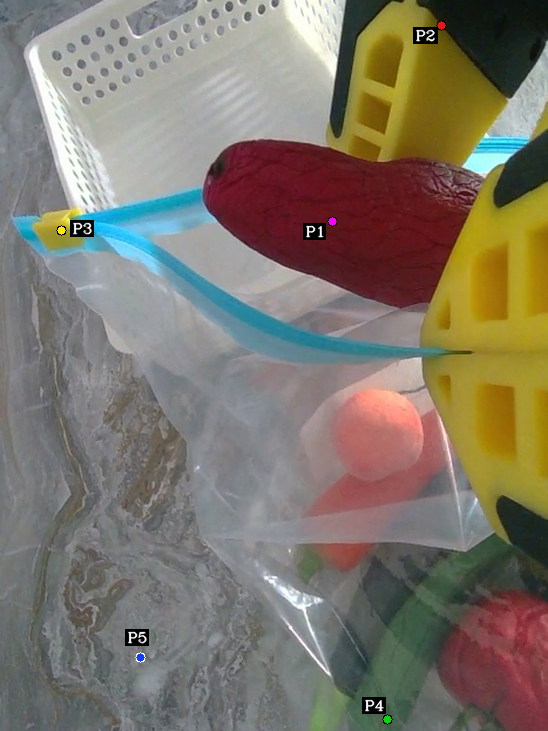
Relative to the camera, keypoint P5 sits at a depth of 287 mm.
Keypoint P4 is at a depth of 237 mm.
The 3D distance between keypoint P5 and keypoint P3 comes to 276 mm.
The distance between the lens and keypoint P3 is 122 mm.
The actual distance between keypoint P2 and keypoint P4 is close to 295 mm.
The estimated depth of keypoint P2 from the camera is 107 mm.
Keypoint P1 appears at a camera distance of 99 mm.
